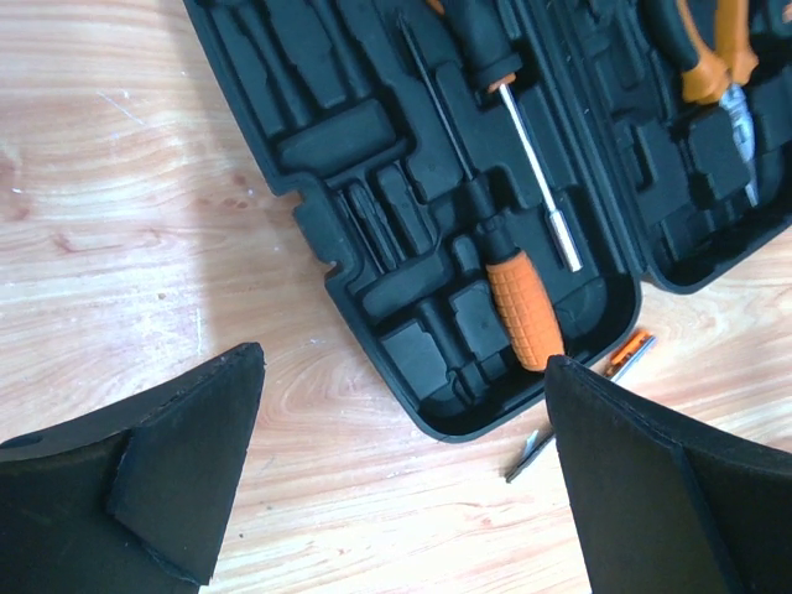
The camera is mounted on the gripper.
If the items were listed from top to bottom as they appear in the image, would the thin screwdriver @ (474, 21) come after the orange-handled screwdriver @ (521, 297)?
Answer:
no
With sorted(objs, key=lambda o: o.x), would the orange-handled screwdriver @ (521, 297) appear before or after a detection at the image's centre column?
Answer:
after
